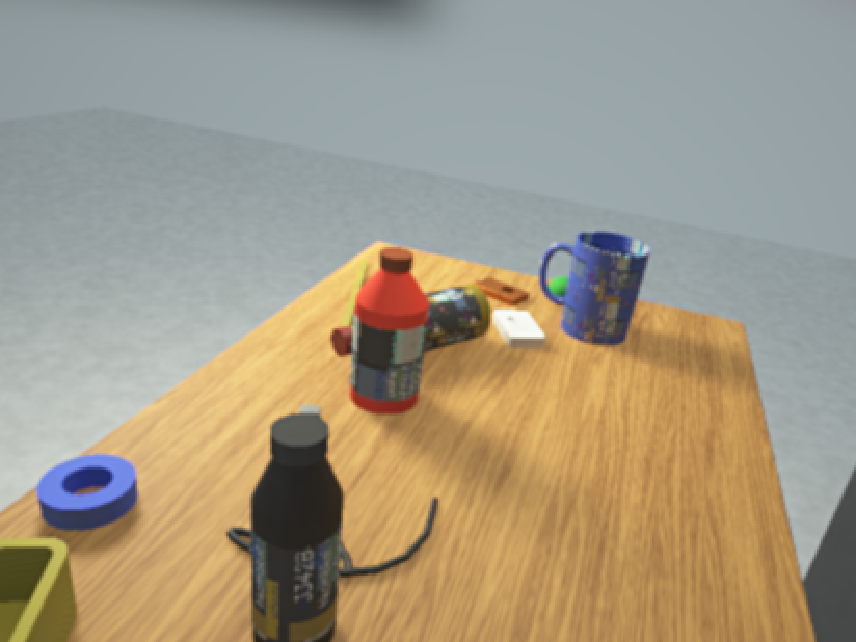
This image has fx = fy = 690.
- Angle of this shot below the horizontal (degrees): 25
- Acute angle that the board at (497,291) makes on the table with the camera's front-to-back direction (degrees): 52
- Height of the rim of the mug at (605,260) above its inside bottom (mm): 110
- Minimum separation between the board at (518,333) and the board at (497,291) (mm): 43
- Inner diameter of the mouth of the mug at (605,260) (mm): 86
